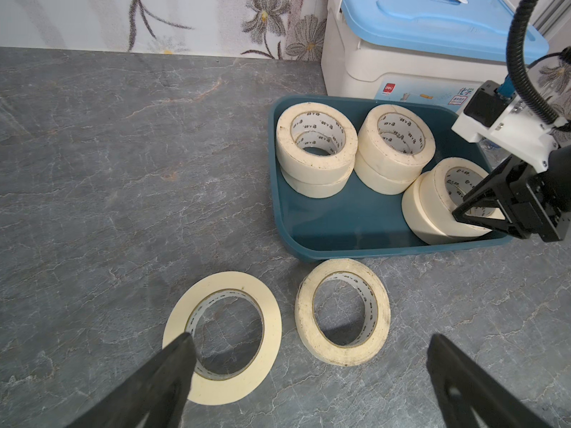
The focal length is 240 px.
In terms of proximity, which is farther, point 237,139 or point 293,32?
point 293,32

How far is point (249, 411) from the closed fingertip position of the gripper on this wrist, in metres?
0.222

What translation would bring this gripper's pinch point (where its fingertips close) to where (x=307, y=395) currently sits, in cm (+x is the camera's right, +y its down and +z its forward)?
(1.5, 14.0, 17.1)

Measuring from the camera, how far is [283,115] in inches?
13.35

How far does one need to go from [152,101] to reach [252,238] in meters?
0.290

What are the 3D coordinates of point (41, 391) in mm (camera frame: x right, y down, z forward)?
(-230, 158, 254)

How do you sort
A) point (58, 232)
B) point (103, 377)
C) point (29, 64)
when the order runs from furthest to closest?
1. point (29, 64)
2. point (58, 232)
3. point (103, 377)

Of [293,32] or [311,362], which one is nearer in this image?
[311,362]

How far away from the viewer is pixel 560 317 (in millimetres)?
330

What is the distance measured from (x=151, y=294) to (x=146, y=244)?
61 millimetres

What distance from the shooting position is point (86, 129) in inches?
15.27

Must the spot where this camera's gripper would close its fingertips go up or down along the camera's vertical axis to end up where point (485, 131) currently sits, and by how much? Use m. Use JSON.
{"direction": "up", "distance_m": 0.129}

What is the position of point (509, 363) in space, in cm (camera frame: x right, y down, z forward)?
(30.4, 19.0, 29.6)

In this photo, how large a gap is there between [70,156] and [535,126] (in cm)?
56.5

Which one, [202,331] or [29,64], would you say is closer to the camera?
[202,331]

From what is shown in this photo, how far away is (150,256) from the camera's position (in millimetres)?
317

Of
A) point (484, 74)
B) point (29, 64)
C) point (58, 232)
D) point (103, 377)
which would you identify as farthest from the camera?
point (29, 64)

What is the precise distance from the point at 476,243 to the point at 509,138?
0.438 feet

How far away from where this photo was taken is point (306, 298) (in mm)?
276

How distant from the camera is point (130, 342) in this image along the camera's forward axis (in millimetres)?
276

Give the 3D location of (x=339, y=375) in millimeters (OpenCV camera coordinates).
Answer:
(64, 177, 277)

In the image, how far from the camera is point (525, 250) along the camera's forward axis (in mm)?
375

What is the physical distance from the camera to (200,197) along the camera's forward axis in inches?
14.11

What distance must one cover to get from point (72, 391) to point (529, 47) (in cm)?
71.4

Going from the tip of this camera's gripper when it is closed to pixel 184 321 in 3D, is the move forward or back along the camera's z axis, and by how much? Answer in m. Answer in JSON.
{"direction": "forward", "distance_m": 0.161}

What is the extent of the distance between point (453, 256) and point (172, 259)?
411 mm

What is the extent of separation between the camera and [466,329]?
0.311 m
